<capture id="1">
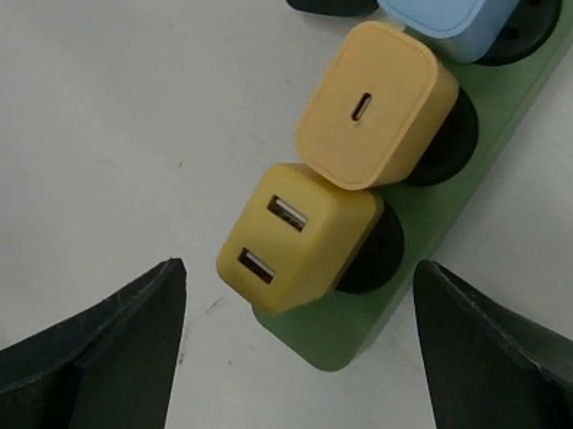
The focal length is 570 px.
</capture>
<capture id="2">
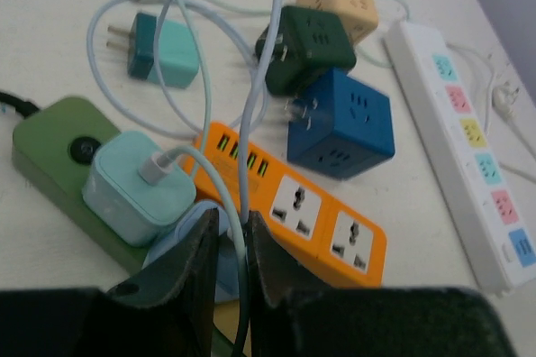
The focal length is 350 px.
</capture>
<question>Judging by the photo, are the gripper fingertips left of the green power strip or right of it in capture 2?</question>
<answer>right</answer>
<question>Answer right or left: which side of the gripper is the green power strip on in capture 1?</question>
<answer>right</answer>
